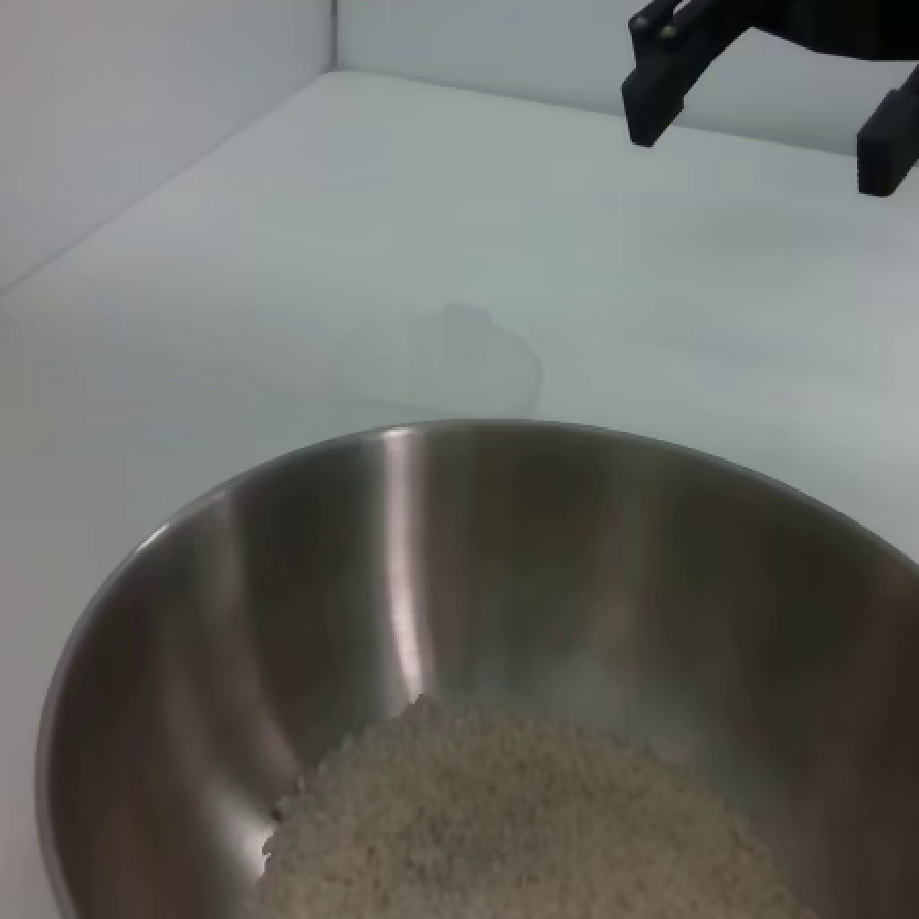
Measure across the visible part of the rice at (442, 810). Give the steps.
Real span ≈ 12.6 cm
Endpoints: (277, 810), (732, 810)
Span in pixels = 732 - 277 = 455 px
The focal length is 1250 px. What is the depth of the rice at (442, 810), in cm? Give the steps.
Distance = focal length · real span / span in pixels = 1250 · 12.6 / 455 = 34.6 cm
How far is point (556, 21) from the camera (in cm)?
79.1
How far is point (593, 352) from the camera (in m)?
0.570
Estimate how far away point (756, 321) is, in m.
0.597
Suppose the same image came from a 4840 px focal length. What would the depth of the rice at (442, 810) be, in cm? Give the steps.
Distance = focal length · real span / span in pixels = 4840 · 12.6 / 455 = 134.0 cm
